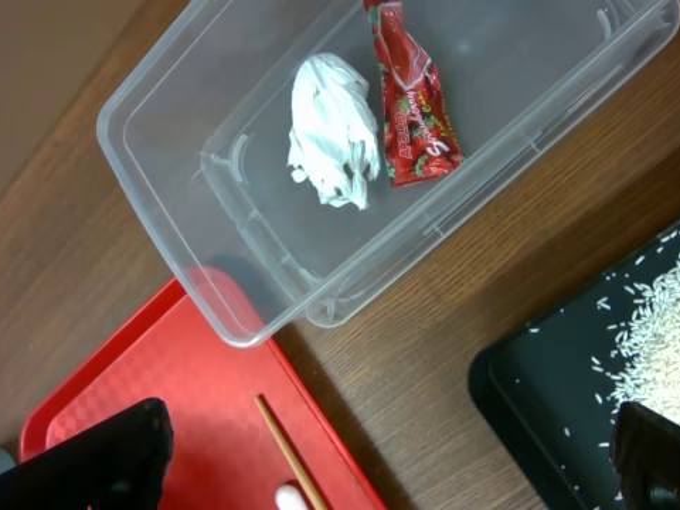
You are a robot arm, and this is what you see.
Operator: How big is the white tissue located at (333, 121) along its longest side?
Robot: 100 mm
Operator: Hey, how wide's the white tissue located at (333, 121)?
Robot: 59 mm
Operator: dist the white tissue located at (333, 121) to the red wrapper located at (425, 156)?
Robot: 70 mm
